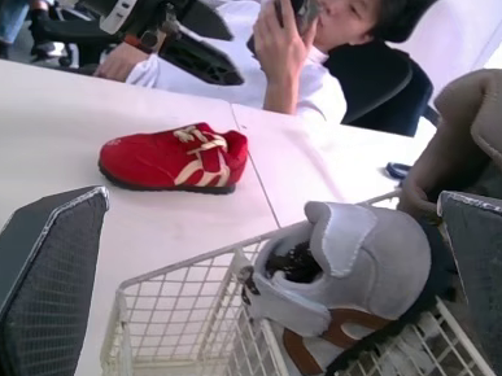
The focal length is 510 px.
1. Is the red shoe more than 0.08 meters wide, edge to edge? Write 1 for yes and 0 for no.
0
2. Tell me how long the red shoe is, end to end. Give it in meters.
0.160 meters.
